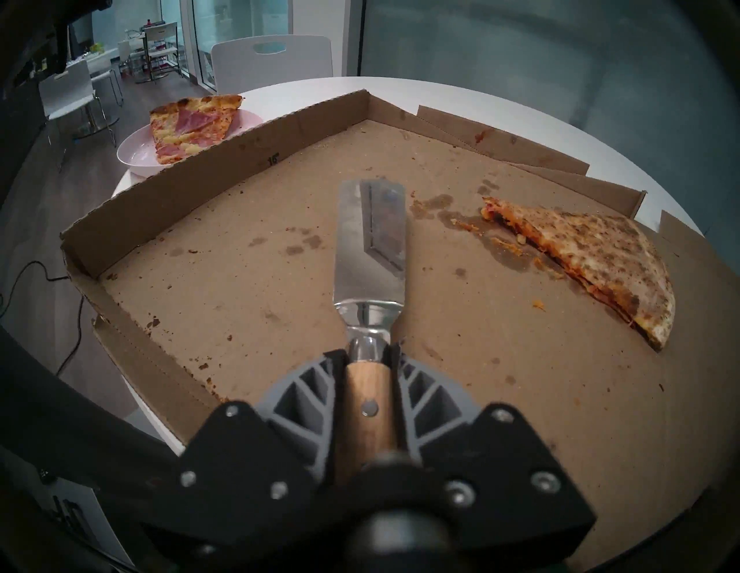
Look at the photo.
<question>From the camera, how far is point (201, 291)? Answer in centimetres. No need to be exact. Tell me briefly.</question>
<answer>The depth of point (201, 291) is 19 cm.</answer>
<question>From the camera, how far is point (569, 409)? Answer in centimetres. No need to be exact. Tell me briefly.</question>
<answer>The depth of point (569, 409) is 15 cm.</answer>
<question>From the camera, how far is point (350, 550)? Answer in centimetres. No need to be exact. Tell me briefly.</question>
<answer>The depth of point (350, 550) is 4 cm.</answer>
